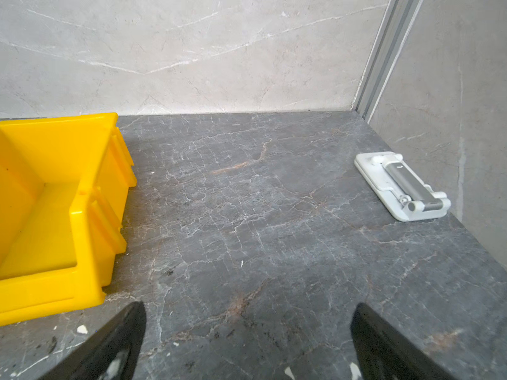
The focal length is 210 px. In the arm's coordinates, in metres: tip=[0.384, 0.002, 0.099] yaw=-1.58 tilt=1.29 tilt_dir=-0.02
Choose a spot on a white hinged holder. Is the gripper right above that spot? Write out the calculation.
White hinged holder: at (402, 184)
Spot straight below the gripper: (252, 361)
Offset right in the image ~ 0.182 m
Offset up in the image ~ 0.166 m
Image right, in the arm's axes = (cos(yaw), sin(yaw)) = (cos(-1.58), sin(-1.58)) = (-0.009, -1.000)
Image up, in the arm's axes = (-sin(yaw), cos(yaw)) = (1.000, -0.009)
Move = offset right * image right + offset up * image up = 0.182 * (-0.009, -1.000) + 0.166 * (1.000, -0.009) = (0.164, -0.183) m
Goal = tip + move = (0.384, 0.002) + (0.164, -0.183) = (0.548, -0.181) m
Length of the move = sqrt(0.164**2 + (-0.183)**2) = 0.246 m
Lined up (within 0.02 m)? 0.246 >= 0.02, so no
